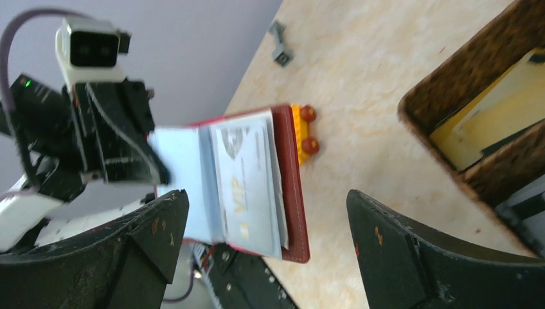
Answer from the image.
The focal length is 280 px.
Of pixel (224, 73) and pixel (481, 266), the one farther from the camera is pixel (224, 73).
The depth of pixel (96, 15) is 59.9 cm.
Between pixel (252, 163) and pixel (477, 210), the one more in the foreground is pixel (252, 163).
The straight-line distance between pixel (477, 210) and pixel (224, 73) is 67.8 cm.
